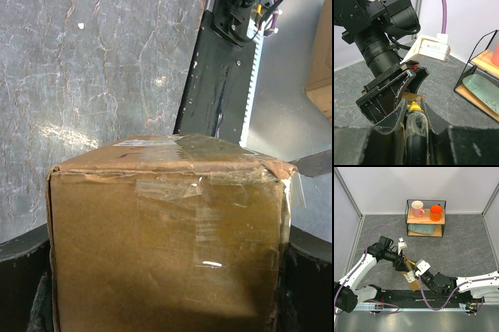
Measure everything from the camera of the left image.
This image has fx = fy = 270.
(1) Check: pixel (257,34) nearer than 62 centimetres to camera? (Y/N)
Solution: Y.
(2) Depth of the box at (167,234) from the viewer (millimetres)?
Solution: Roughly 78 millimetres from the viewpoint.
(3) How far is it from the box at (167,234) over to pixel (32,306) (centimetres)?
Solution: Around 4.2 centimetres, point to point.
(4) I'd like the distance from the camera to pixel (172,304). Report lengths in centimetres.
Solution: About 8.2 centimetres from the camera.
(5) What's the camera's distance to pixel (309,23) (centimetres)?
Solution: Approximately 56.9 centimetres.
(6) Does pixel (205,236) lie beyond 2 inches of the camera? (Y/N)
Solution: Y.
